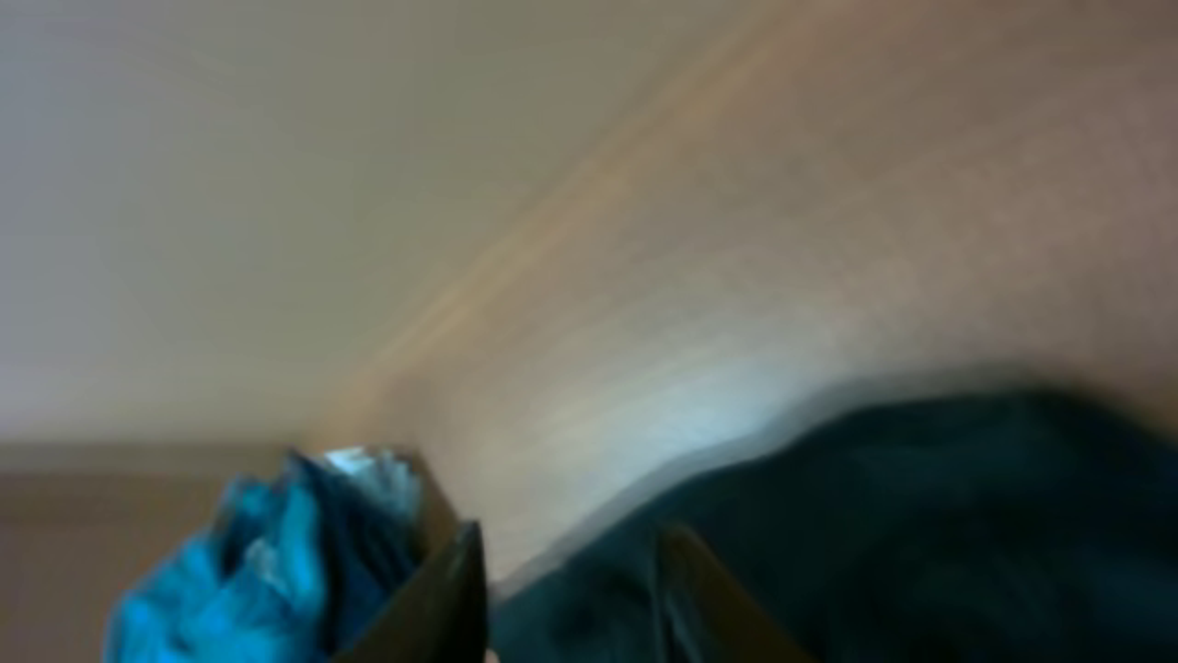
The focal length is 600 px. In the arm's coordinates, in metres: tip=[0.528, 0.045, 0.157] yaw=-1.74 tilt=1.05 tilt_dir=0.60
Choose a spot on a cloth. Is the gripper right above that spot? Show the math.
Cloth: pixel (950, 533)
Spot straight below the gripper: (955, 514)
Offset right in the picture ≈ -0.003 m
Offset up in the picture ≈ -0.006 m
Picture right, in the arm's axes = (cos(yaw), sin(yaw)) = (cos(-1.74), sin(-1.74)) = (-0.168, -0.986)
Picture up, in the arm's axes = (-sin(yaw), cos(yaw)) = (0.986, -0.168)
Move = offset right * picture right + offset up * picture up = -0.003 * (-0.168, -0.986) + (-0.006) * (0.986, -0.168) = (-0.005, 0.004) m
New position = tip + move = (0.528, 0.045) + (-0.005, 0.004) = (0.523, 0.049) m
Length of the move = sqrt((-0.005)^2 + 0.004^2) = 0.006 m
Lined up (within 0.02 m)? 0.006 < 0.02, so yes
